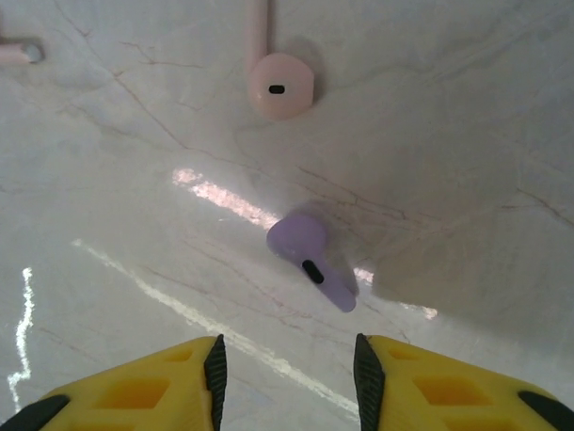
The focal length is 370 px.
Input: Please tell me the depth of the pale pink earbud @ column 279, row 83 as seen from the camera. [centimeters]
Output: 8.5
Input: Give the depth of point column 216, row 61 relative to the camera. [centimeters]
Output: 9.9
Input: Looking at this photo, what's the depth of point column 348, row 18, in centimeters?
Output: 8.6
Input: Now determine: point column 200, row 336 or point column 559, row 274, which is farther from the camera?
Output: point column 200, row 336
Input: How far is point column 395, row 122 to the pale pink earbud @ column 279, row 83, in centimeters?
Output: 3.0
Input: does point column 257, row 311 exceed 7 centimeters in distance from the camera
Reply YES or NO.
Output: YES
Input: Estimate the camera's range to point column 395, row 122. [centimeters]
Output: 9.0
Input: Say the depth of point column 172, row 123. [centimeters]
Output: 11.0
